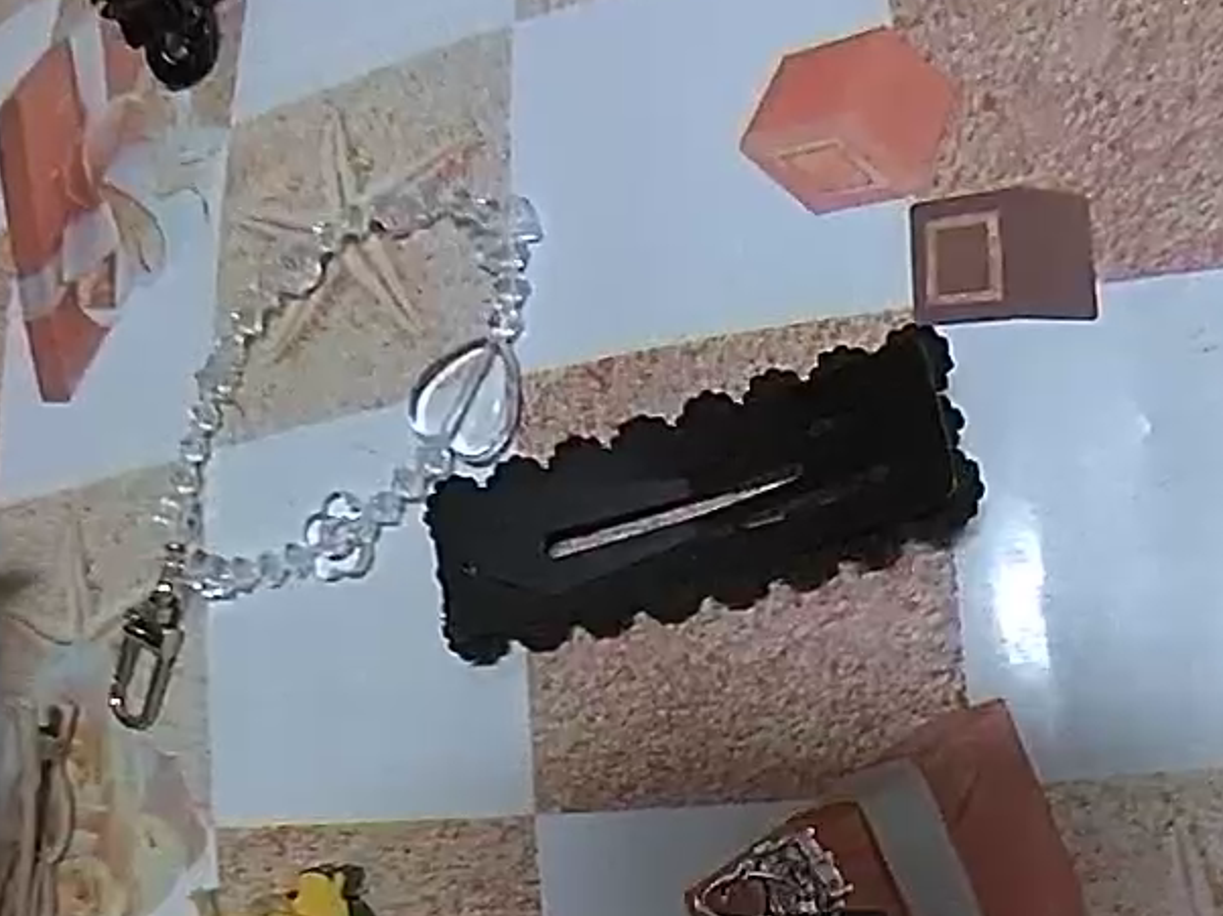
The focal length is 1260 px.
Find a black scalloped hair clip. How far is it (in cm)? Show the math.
Position in the image: (797, 478)
Endpoints: (674, 419), (735, 606)
Size in the image = √((735 − 674)² + (606 − 419)²) = 197 px
Physical size ≈ 2.7 cm
Depth = focal length × physical size / size in the image = 1260 × 2.7 / 197 = 17.3 cm
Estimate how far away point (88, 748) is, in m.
0.206
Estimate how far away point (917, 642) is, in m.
0.165
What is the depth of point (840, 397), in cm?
16.2
